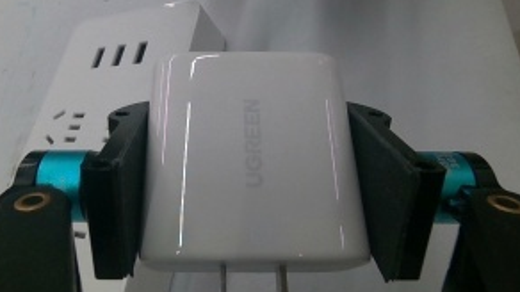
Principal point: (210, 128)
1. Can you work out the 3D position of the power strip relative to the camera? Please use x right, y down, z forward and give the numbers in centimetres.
[-4.7, -4.4, 20.0]
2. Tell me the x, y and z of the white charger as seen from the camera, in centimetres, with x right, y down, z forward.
[0.8, 1.4, 7.0]
